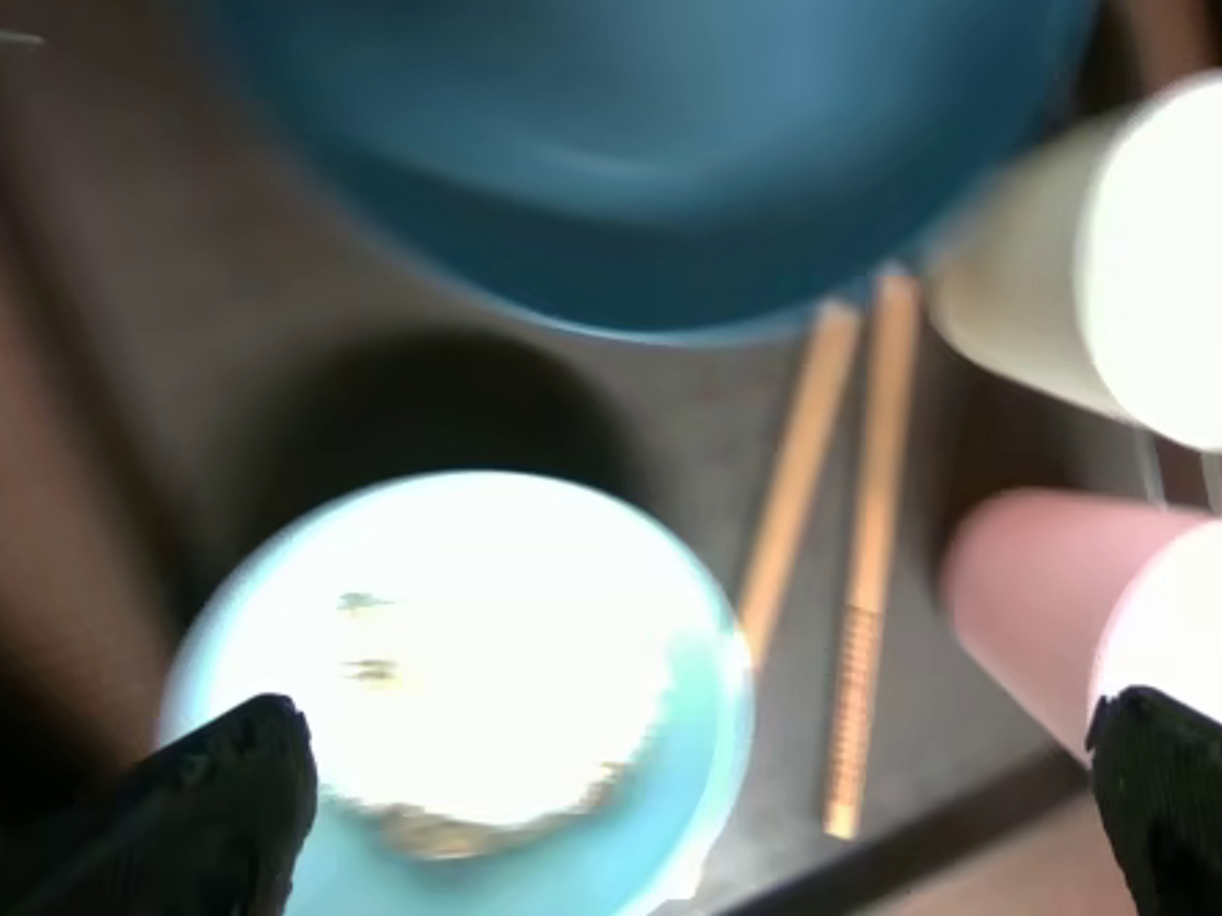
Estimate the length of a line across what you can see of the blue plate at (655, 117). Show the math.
Actual size ≈ 16.4 cm
Opposite edges: (277, 131), (1033, 131)
Size in the image = 1033 - 277 = 756 px
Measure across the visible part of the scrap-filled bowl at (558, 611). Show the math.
Actual size ≈ 14.6 cm
Opposite edges: (166, 693), (748, 693)
Size in the image = 748 - 166 = 582 px
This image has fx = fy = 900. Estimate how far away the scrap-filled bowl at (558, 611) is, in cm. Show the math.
Depth = focal length × actual size / size in the image = 900 × 14.6 / 582 = 22.6 cm
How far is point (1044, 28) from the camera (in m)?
0.210
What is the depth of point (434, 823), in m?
0.228
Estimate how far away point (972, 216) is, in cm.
23.5
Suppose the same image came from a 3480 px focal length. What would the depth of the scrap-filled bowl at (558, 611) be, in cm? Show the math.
Depth = focal length × actual size / size in the image = 3480 × 14.6 / 582 = 87.3 cm
